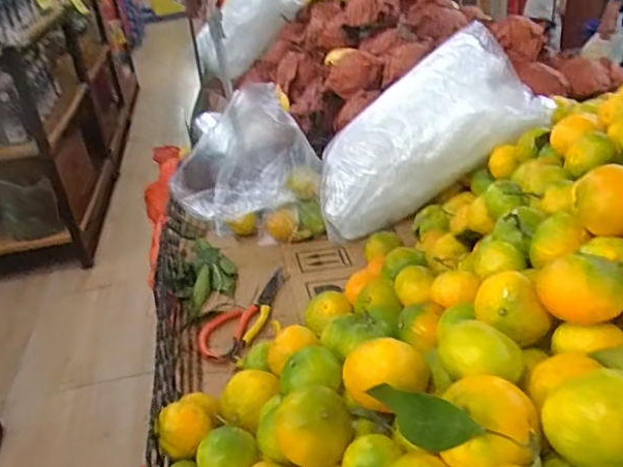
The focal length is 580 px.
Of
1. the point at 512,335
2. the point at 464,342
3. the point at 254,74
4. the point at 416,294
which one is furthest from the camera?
the point at 254,74

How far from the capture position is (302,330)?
611 millimetres

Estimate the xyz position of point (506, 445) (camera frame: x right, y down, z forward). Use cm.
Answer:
(11.3, 12.4, 34.1)

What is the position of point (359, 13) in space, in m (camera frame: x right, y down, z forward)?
(0.111, -0.516, 1.367)

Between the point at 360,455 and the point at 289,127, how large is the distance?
22.45 inches

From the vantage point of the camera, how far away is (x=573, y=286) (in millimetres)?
407

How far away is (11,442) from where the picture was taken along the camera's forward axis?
69.97 inches

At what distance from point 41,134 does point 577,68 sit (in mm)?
2100

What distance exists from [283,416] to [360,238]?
525 millimetres

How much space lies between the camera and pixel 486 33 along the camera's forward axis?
847 mm

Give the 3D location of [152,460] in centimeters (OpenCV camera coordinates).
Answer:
(-13.8, 19.7, 50.0)

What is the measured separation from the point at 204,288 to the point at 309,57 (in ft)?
2.811

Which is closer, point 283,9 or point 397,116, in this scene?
point 397,116

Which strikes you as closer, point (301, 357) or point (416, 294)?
point (301, 357)

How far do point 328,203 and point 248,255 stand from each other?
159 millimetres

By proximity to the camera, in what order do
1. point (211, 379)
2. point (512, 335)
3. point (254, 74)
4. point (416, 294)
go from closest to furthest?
point (512, 335), point (416, 294), point (211, 379), point (254, 74)

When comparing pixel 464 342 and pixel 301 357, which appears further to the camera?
pixel 301 357

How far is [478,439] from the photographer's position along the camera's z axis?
34.6cm

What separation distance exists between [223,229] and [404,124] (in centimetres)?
35.5

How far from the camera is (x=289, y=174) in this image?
2.918ft

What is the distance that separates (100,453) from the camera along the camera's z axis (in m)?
1.731

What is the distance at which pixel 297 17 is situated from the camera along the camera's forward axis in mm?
1920

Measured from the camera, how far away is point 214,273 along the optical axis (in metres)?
0.826
